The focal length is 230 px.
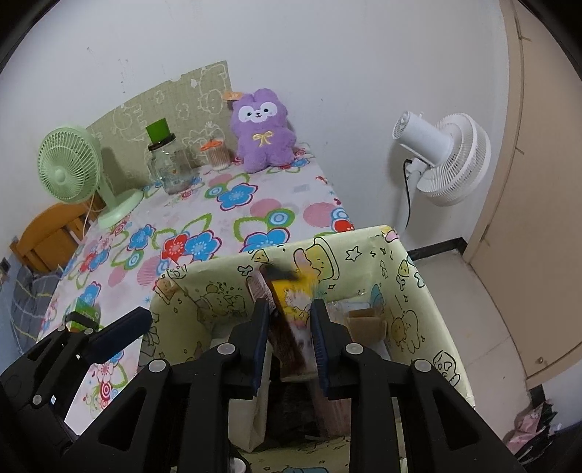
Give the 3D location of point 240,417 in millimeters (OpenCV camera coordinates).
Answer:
(-33, 120, 112)

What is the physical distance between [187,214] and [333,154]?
458mm

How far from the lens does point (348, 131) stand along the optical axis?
0.606 meters

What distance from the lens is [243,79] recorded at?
0.472 meters

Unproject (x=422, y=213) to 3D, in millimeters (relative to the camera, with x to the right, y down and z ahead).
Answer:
(576, -109, 867)

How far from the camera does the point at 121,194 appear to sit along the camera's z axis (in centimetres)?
55.2

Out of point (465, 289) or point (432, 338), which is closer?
point (432, 338)

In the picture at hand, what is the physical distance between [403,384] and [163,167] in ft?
1.832

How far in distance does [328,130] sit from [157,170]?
474mm

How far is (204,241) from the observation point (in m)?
0.344

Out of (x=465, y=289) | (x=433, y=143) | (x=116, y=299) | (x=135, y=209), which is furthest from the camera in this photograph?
(x=465, y=289)

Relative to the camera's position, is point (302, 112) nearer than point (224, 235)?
No

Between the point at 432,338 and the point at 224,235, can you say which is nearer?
the point at 432,338

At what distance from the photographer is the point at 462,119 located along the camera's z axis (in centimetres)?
41.2

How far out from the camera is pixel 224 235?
1.140 ft

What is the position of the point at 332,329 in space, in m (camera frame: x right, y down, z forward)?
(0.018, 0.039, 0.090)

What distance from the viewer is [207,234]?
0.357 metres

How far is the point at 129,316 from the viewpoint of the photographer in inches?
4.35

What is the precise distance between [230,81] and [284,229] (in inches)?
17.36

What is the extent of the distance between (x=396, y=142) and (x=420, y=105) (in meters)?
0.166

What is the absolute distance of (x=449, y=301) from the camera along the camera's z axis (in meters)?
0.900

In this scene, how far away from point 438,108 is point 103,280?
102.9 centimetres

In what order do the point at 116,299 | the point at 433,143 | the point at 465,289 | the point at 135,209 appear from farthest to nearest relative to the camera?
the point at 465,289 → the point at 135,209 → the point at 433,143 → the point at 116,299
